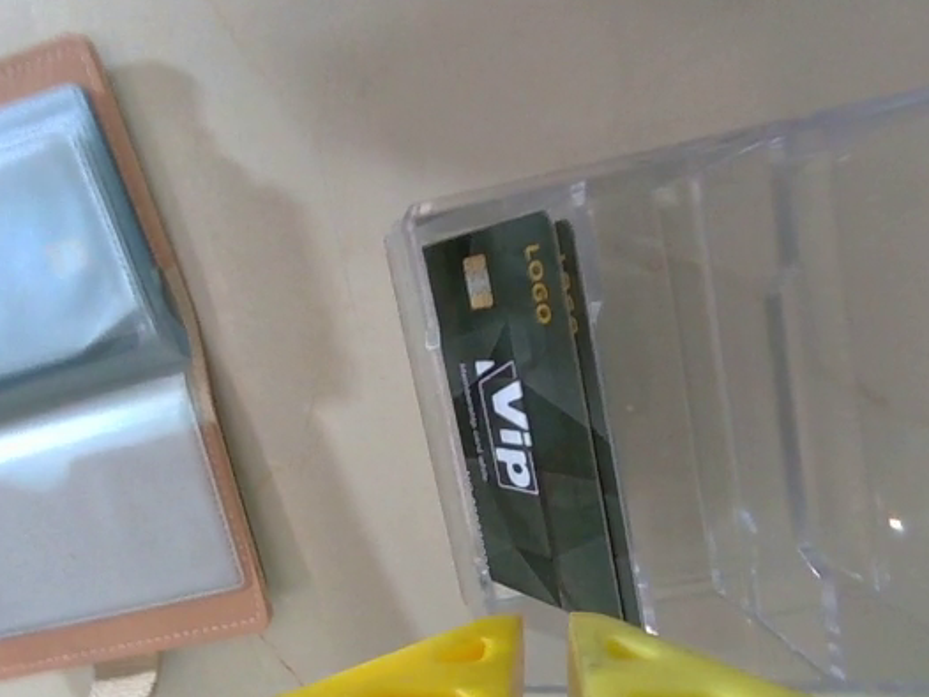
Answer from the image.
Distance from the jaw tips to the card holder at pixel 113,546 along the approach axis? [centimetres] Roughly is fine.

Roughly 8 cm.

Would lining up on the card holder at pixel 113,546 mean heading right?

No.

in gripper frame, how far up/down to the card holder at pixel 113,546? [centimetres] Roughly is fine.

Down 5 cm.

